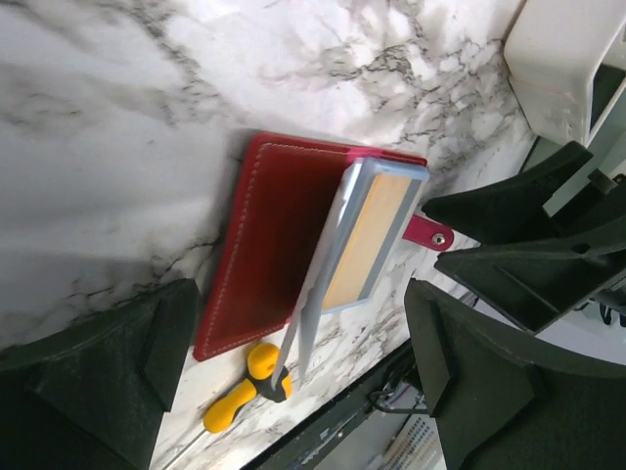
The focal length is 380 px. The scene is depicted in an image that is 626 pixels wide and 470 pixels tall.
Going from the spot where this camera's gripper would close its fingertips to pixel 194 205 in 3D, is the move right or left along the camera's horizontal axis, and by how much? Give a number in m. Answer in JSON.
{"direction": "left", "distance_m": 0.036}

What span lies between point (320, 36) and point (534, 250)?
17.6 centimetres

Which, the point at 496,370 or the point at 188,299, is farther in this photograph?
the point at 188,299

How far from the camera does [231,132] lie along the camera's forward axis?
131 millimetres

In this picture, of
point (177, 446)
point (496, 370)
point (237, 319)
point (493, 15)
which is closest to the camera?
point (496, 370)

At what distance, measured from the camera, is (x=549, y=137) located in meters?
0.44

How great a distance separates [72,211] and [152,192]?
23mm

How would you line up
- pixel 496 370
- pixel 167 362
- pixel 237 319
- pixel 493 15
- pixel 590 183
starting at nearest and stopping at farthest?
pixel 496 370
pixel 167 362
pixel 237 319
pixel 493 15
pixel 590 183

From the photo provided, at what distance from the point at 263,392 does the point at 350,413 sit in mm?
307

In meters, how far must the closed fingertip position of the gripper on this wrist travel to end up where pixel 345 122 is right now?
0.08

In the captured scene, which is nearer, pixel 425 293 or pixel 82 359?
pixel 82 359

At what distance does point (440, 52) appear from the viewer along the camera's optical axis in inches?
8.18

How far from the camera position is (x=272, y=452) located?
35.0cm

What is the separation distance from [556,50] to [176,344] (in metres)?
0.28

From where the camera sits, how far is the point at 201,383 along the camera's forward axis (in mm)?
196

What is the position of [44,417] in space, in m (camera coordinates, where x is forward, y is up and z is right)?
(0.067, -0.032, -0.048)

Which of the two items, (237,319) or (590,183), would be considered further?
(590,183)

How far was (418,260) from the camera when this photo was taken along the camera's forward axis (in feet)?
1.24

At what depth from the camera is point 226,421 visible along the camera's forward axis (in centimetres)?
20.9

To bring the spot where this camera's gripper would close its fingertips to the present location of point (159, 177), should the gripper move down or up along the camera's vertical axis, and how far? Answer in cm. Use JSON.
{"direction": "up", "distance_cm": 3.8}

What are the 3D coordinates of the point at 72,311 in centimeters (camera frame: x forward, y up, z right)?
(12.0, -2.3, -7.7)

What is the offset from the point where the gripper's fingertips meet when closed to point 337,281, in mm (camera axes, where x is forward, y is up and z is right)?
(63, -4, 19)

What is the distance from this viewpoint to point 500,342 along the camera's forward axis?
0.08m

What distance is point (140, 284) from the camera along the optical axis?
0.14 metres

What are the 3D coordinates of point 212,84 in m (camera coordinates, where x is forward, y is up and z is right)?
(0.117, 0.047, -0.032)

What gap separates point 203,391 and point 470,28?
0.25 m

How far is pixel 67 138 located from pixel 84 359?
5.4 centimetres
